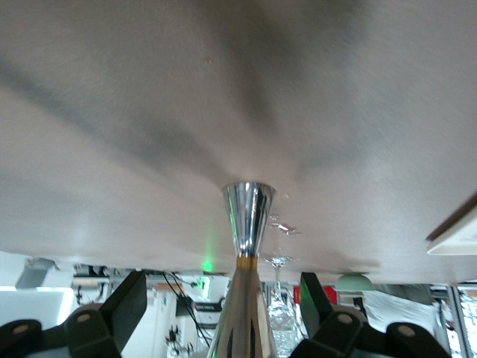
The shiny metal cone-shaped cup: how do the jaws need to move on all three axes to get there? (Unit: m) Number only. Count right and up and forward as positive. [+0.012, -0.023, -0.007]
